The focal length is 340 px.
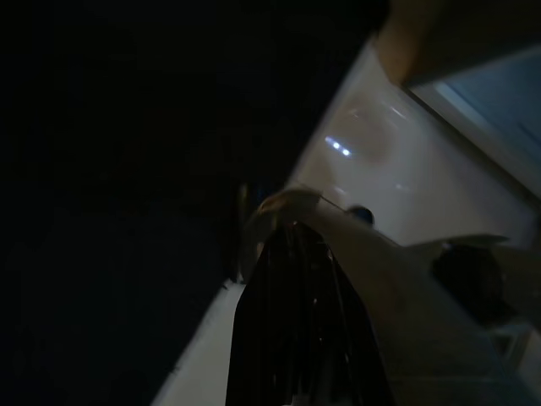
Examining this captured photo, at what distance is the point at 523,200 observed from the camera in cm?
84.9

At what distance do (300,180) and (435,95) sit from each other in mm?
322

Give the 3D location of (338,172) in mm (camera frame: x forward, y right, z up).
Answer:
(716, 143, 65)

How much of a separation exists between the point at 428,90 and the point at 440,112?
71mm

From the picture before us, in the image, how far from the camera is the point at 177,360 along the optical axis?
622mm

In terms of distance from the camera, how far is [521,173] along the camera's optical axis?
0.810 meters

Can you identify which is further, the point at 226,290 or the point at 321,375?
the point at 226,290

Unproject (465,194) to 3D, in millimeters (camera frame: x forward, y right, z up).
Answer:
(824, 476, 22)

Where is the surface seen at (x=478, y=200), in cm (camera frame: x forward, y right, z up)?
(83.3, 51.5, 0.9)

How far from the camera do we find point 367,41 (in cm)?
67.5

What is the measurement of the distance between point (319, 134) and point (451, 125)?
1.041 ft

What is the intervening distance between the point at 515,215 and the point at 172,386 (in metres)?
0.886

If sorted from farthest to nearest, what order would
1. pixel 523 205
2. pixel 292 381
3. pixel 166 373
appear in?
1. pixel 523 205
2. pixel 166 373
3. pixel 292 381

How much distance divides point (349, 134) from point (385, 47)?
7.11 inches

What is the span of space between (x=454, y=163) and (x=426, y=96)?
0.656ft

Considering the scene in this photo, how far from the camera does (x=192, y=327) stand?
2.046 feet

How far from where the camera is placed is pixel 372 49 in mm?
676

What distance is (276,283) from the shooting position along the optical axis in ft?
0.267

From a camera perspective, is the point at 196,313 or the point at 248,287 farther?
the point at 196,313

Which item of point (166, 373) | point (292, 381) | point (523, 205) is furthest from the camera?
point (523, 205)

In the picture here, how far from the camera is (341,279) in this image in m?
0.082

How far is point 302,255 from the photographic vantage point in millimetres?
88

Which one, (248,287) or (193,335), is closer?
(248,287)
